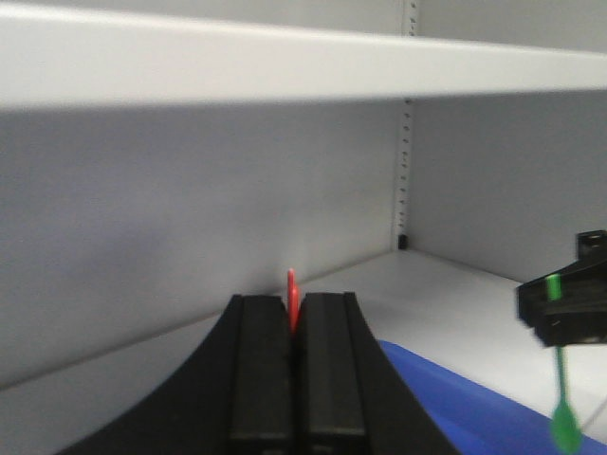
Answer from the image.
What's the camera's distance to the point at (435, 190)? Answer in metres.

The camera is 0.714 metres from the point at (435, 190).

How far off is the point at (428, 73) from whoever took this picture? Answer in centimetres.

The camera is 15.3 centimetres from the point at (428, 73).

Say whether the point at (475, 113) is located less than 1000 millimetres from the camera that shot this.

Yes

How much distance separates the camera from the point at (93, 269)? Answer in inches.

It's 18.1 inches away.

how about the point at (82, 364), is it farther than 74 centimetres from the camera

No

